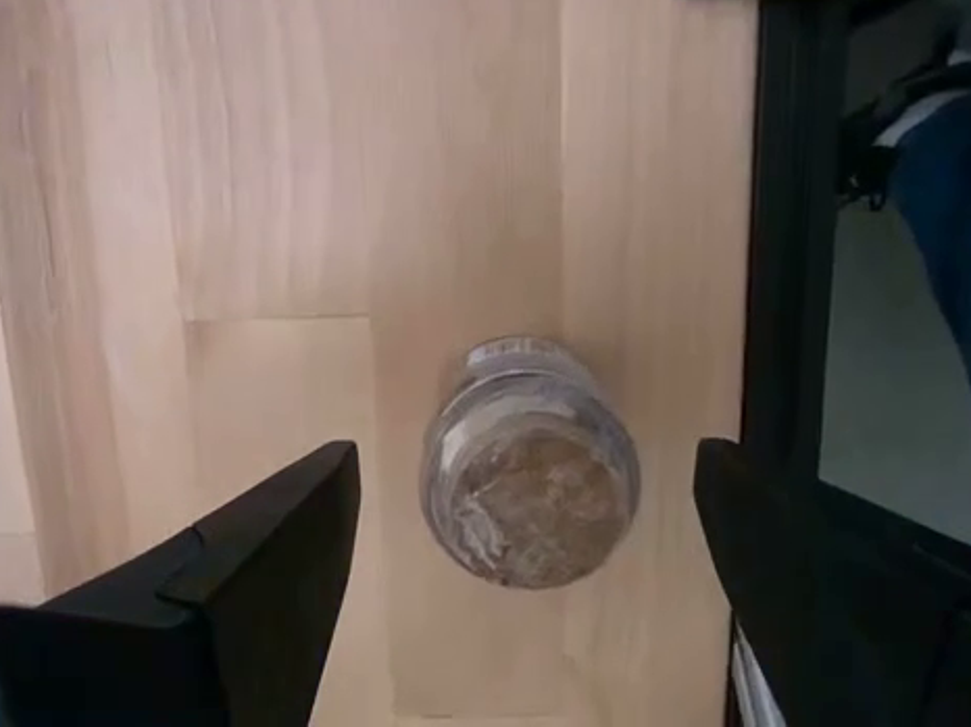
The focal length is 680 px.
Operator: how far forward must the claw go to be level with the black frame rail seen at (799, 292)
Round it.
Robot: 0.06 metres
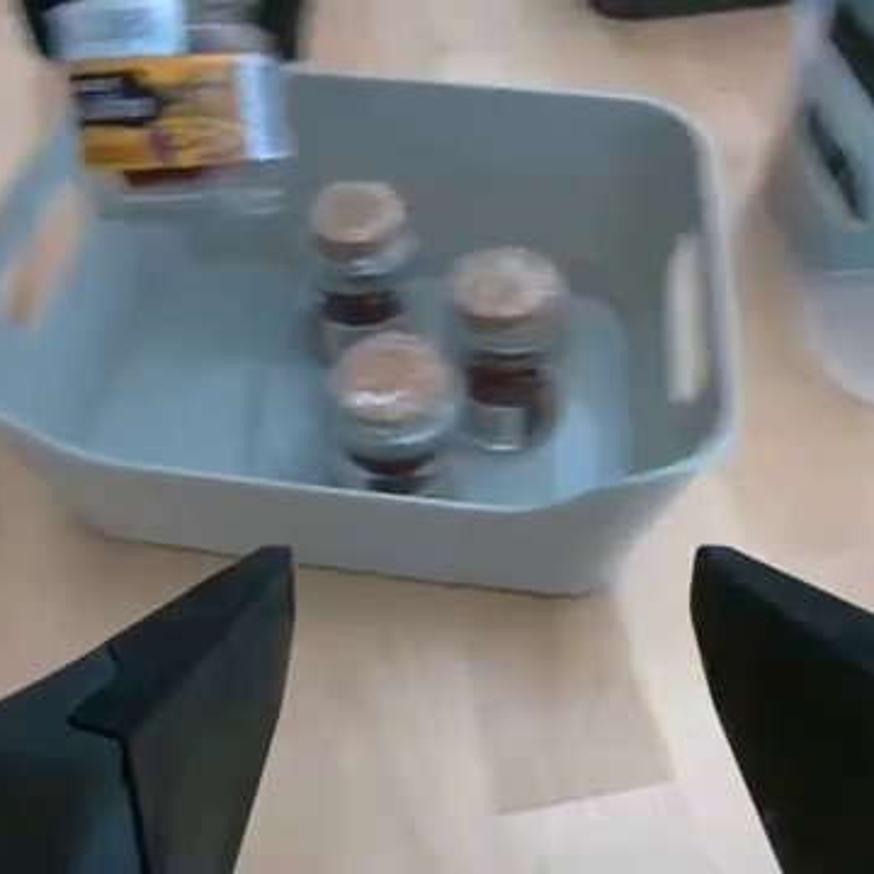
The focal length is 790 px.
Operator: how far forward must the claw go to be level with the grey handled bin seen at (365, 525)
Round it.
Robot: 0.09 metres
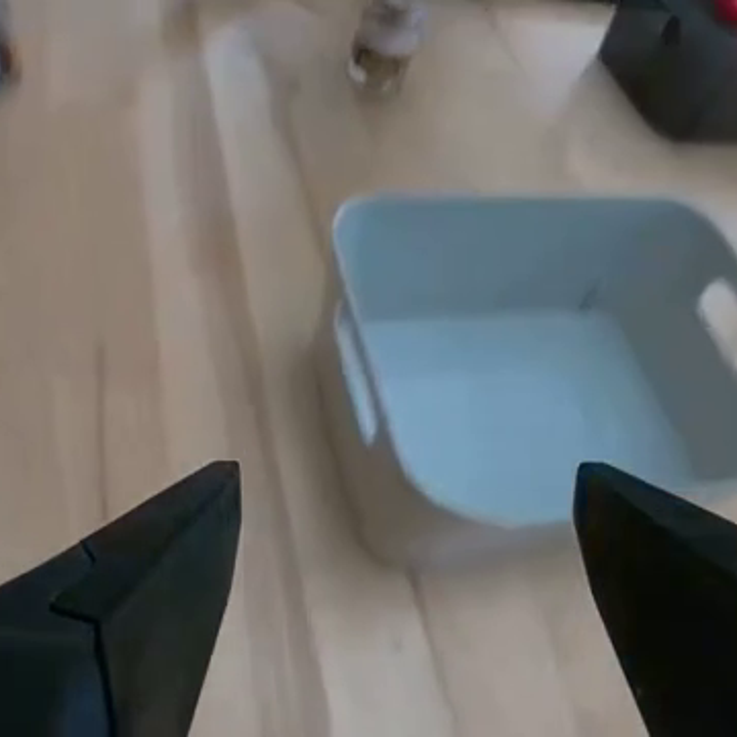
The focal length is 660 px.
Operator: how far forward must the claw go to be level with the grey bin seen at (586, 389)
Round it.
Robot: 0.22 metres
